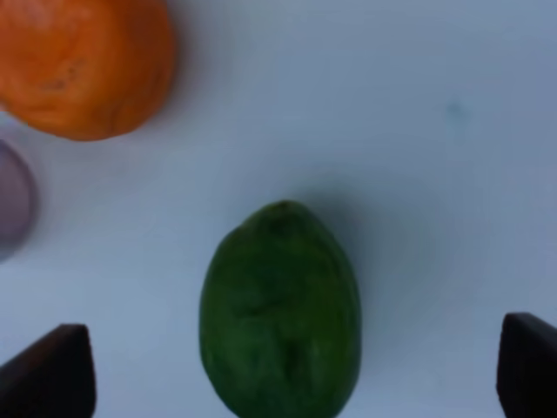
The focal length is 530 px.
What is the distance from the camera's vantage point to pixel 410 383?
239mm

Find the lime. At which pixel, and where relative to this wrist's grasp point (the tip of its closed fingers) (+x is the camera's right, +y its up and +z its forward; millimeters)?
(280, 310), offset (-2, -4, 58)

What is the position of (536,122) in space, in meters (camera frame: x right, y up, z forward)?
(0.105, 0.036, 0.220)

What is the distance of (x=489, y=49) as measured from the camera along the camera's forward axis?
219 mm

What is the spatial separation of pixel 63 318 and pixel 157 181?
82 mm

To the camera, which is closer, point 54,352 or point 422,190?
point 54,352

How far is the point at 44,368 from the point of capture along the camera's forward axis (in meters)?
0.10

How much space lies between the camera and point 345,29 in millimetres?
225

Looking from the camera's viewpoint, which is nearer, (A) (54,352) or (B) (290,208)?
(A) (54,352)

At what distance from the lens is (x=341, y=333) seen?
18.4cm

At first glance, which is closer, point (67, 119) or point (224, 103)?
point (67, 119)

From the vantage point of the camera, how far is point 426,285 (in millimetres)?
233

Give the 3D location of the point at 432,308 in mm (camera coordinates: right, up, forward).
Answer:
(67, -43, 234)

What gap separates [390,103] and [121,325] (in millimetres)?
161

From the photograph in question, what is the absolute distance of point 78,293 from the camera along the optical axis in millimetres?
256

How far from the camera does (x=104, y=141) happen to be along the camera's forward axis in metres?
0.24

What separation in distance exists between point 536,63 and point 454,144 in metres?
0.04

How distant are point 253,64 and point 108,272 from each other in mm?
118
